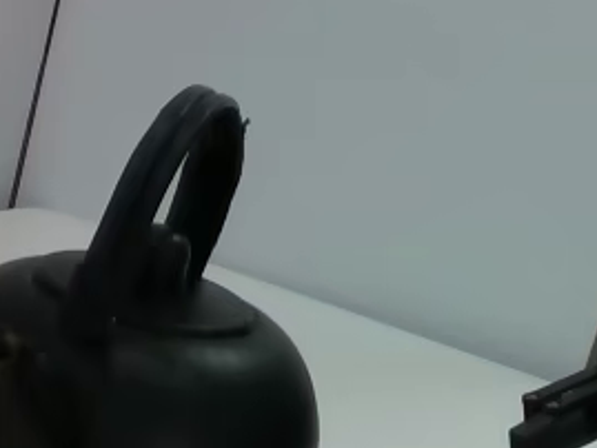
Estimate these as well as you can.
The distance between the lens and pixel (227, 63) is 88 cm.
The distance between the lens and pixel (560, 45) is 82 cm.
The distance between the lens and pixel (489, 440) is 67 cm.
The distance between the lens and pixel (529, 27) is 83 cm.
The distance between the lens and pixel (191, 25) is 89 cm.
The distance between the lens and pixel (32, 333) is 39 cm.
